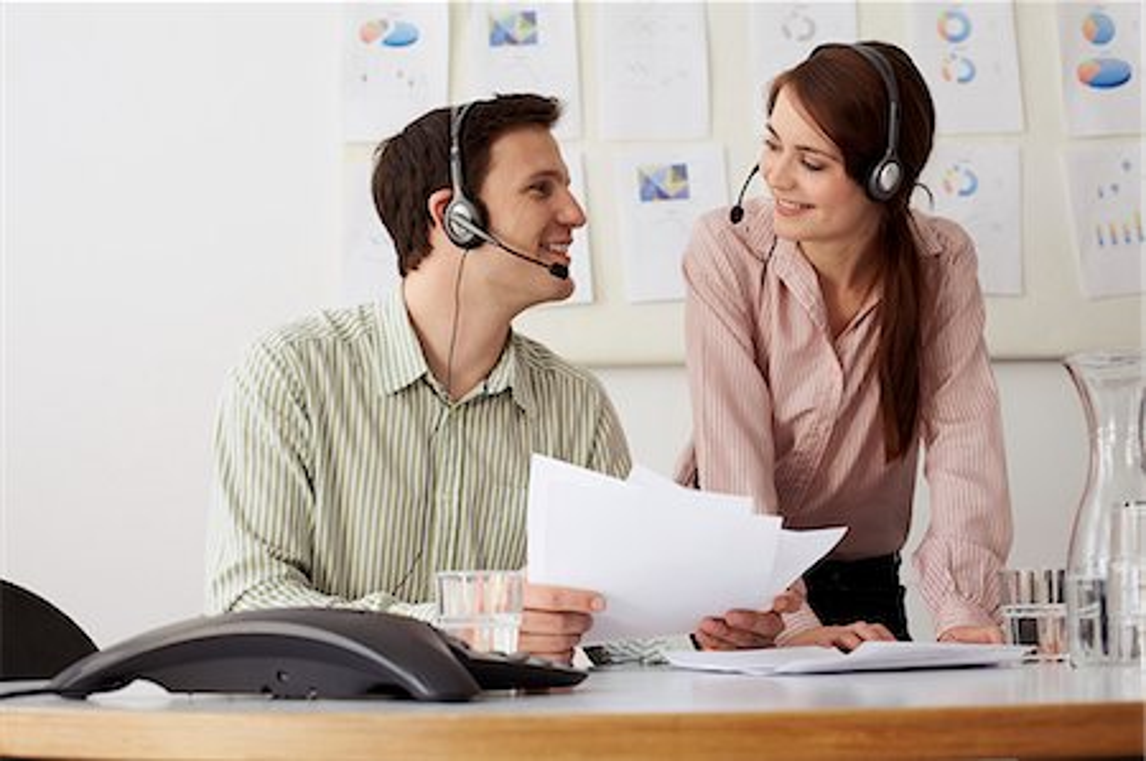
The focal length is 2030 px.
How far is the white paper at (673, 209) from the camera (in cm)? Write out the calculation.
Edges: (671, 145), (671, 301)
Physical size across the line of sight ~ 25.2 cm
Apparent size = 301 - 145 = 156 px
Depth = focal length * physical size / apparent size = 2030 * 25.2 / 156 = 327.9 cm
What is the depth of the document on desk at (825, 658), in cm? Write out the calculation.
Edges: (673, 667), (1028, 648)
Physical size across the line of sight ~ 27.7 cm
Apparent size = sqrt((1028 - 673)**2 + (667 - 648)**2) = 356 px
Depth = focal length * physical size / apparent size = 2030 * 27.7 / 356 = 158.0 cm
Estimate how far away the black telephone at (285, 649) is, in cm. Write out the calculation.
Edges: (70, 666), (587, 676)
Physical size across the line of sight ~ 31.7 cm
Apparent size = sqrt((587 - 70)**2 + (676 - 666)**2) = 517 px
Depth = focal length * physical size / apparent size = 2030 * 31.7 / 517 = 124.5 cm
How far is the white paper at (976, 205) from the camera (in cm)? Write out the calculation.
Edges: (986, 143), (986, 294)
Physical size across the line of sight ~ 25.0 cm
Apparent size = 294 - 143 = 151 px
Depth = focal length * physical size / apparent size = 2030 * 25.0 / 151 = 336.1 cm
